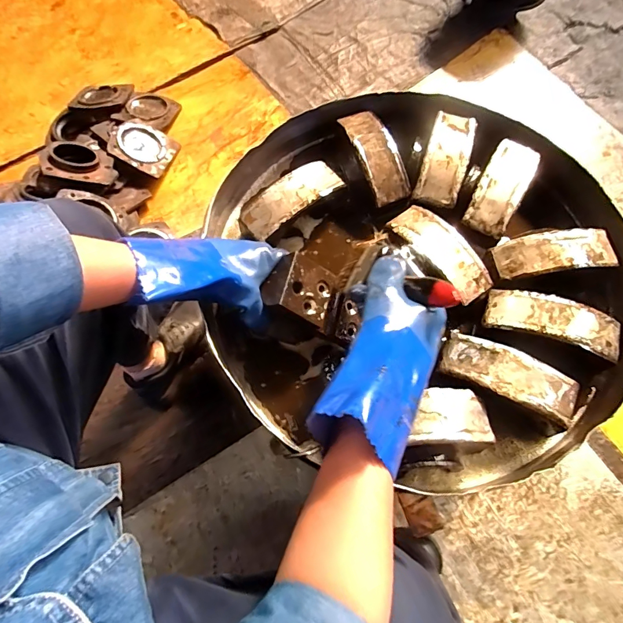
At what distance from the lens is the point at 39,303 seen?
302mm

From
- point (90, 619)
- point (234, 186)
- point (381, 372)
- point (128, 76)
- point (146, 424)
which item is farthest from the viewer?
point (128, 76)

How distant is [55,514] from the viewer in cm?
25.1

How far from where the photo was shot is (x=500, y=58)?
4.101ft

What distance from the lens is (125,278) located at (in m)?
0.374

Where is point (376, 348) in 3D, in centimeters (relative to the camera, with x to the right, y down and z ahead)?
(5.4, 3.1, 33.5)

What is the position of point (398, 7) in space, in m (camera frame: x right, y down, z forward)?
(0.291, -1.021, 1.348)

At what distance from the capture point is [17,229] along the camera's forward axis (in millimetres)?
294

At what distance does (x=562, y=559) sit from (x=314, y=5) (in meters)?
1.688

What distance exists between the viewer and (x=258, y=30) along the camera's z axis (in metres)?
1.328

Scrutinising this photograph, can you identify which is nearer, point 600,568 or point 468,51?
point 600,568

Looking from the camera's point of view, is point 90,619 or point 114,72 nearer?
point 90,619

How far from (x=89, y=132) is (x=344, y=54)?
31.43 inches

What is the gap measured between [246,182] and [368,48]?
0.932 m

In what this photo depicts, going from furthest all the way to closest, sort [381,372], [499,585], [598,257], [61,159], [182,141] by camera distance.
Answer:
1. [182,141]
2. [61,159]
3. [499,585]
4. [598,257]
5. [381,372]

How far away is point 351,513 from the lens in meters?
0.288

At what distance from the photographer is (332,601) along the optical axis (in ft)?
0.836

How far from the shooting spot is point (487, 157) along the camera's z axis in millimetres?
611

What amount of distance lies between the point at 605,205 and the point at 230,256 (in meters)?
0.543

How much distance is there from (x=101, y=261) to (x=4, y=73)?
1.444 metres

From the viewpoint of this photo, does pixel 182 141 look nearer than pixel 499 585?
No

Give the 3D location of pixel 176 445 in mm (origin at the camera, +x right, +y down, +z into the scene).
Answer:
(-272, 271, 812)

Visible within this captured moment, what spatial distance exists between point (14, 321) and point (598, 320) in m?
0.611
